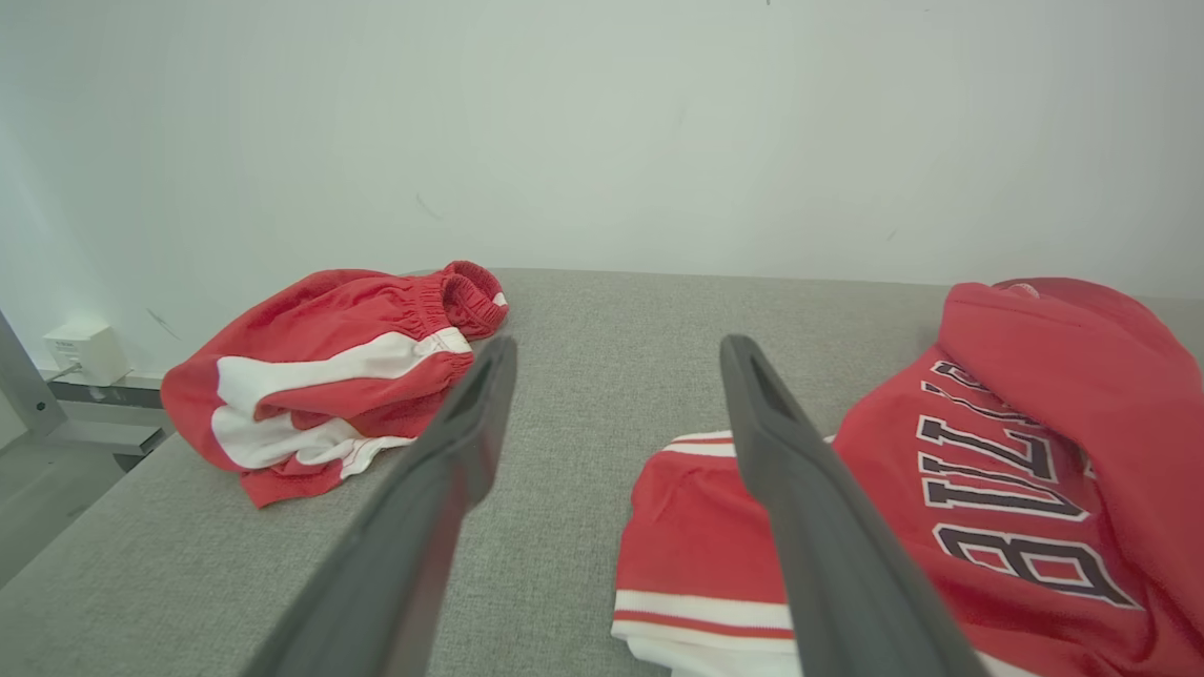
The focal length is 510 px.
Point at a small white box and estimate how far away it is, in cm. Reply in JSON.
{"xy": [81, 344], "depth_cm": 71.3}
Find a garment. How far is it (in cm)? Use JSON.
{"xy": [314, 386], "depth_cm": 24.3}
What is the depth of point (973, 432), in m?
0.24
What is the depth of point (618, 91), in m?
0.57
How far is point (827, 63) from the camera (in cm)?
53.9
